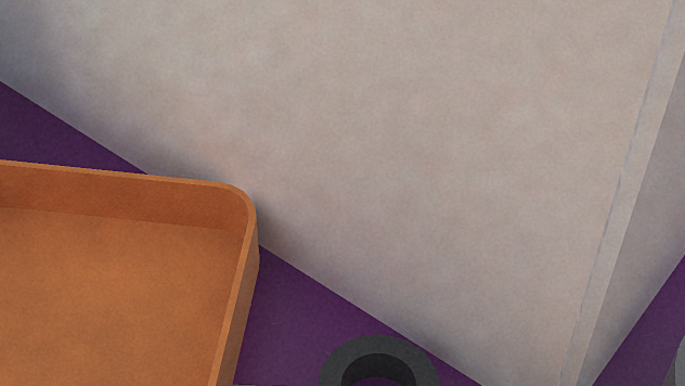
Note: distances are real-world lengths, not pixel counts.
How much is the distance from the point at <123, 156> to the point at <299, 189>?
13.5 centimeters.
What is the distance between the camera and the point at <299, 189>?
46.0 centimeters.
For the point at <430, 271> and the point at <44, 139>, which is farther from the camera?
The point at <44, 139>.
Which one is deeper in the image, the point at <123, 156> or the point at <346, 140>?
The point at <123, 156>.
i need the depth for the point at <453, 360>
46.5 centimeters.
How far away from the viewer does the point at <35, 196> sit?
51.8 centimeters.
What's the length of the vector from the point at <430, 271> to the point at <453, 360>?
5.4 centimeters.
